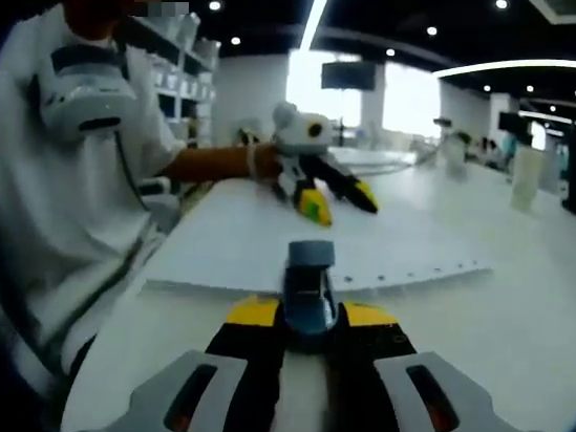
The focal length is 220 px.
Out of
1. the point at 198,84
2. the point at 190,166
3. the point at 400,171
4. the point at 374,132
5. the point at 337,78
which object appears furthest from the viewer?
the point at 374,132

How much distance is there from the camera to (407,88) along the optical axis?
13.336 feet

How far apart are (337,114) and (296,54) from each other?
5.445 feet

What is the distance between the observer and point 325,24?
3.004 m

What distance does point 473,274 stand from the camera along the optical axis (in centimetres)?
14.2

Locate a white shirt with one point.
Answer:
(63, 168)

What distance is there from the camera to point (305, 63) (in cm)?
395.3

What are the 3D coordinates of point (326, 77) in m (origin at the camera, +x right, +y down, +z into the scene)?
(0.402, -1.524, 2.082)

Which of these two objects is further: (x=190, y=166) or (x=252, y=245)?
(x=190, y=166)

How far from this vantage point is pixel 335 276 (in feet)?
0.533

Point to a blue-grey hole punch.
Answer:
(310, 278)

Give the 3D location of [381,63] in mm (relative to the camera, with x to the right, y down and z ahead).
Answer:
(2064, -3466, 3872)

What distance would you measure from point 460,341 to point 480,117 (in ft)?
22.737

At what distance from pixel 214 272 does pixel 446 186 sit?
0.512m

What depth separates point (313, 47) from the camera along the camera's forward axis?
12.455 feet

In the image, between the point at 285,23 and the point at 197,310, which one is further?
the point at 285,23

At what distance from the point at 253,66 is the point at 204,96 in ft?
5.877

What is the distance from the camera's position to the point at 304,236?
0.725 feet

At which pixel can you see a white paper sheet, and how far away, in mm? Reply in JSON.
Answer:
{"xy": [273, 236], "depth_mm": 222}

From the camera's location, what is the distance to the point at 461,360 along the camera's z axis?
0.076 meters
